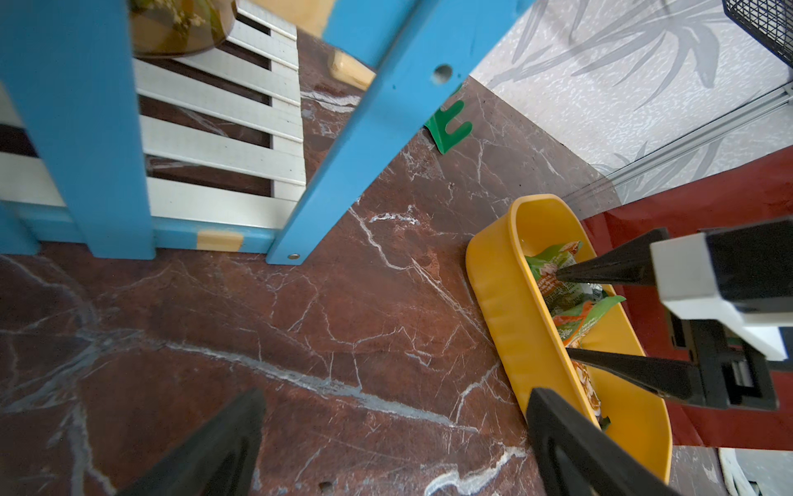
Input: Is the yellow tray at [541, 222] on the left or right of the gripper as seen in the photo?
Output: Should be right.
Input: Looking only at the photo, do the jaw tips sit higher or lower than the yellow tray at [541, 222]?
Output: In the photo, the jaw tips appear lower than the yellow tray at [541, 222].
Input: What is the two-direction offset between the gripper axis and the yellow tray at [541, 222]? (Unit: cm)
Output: You'd move 17.0 centimetres to the right and 3.5 centimetres down.
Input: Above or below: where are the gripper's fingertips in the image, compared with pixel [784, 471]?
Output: The gripper's fingertips appear above pixel [784, 471] in the image.
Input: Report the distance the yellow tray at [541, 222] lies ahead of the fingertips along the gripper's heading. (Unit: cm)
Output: Something like 23.7 centimetres.
